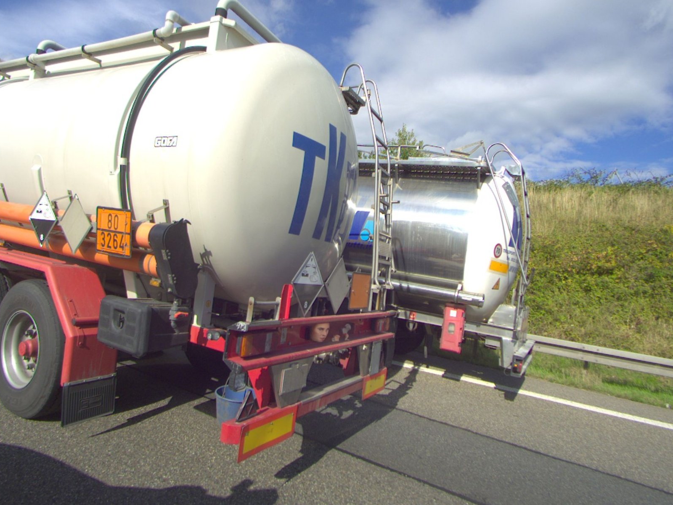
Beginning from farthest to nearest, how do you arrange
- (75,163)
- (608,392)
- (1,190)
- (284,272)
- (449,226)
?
(608,392)
(449,226)
(1,190)
(75,163)
(284,272)

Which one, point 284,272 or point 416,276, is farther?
point 416,276

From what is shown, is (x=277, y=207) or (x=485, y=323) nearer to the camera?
(x=277, y=207)

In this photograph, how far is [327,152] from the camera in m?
3.07

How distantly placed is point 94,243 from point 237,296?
1148mm

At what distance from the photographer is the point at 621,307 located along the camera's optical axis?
38.2ft

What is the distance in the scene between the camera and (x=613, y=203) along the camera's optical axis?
59.5 ft

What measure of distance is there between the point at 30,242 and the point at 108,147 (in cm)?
116

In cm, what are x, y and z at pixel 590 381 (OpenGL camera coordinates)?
(474, -233, -802)

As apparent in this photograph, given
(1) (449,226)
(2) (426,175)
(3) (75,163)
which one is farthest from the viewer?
(2) (426,175)

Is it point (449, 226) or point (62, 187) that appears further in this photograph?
point (449, 226)

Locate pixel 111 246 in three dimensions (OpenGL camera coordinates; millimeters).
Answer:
(-1558, 39, -2787)

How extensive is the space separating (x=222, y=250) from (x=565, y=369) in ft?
27.5

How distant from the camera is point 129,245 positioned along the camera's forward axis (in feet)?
8.85

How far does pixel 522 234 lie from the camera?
20.4 feet

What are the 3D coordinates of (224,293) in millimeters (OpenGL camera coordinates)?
(-847, -296, -3077)

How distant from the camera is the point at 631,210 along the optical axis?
17.5m

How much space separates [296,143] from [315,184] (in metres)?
0.32

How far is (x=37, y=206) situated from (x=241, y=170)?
8.15 feet

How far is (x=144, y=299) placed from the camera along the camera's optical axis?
3.18m

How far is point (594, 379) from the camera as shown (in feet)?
26.6

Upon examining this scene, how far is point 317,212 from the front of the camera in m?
3.08

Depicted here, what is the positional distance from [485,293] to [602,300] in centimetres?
808
